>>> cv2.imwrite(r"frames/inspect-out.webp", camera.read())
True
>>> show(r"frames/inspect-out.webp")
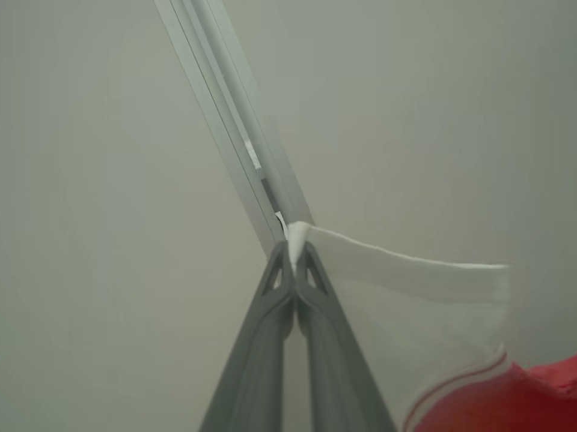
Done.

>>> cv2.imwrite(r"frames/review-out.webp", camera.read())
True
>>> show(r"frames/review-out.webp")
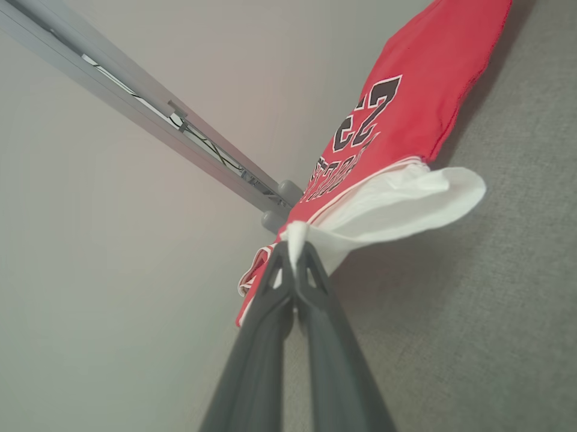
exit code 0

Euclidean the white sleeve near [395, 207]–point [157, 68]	46.1 cm
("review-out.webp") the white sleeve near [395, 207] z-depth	13.0 cm
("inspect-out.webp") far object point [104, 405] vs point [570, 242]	point [570, 242]
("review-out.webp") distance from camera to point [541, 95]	20.7 cm
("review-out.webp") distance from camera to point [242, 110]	53.8 cm
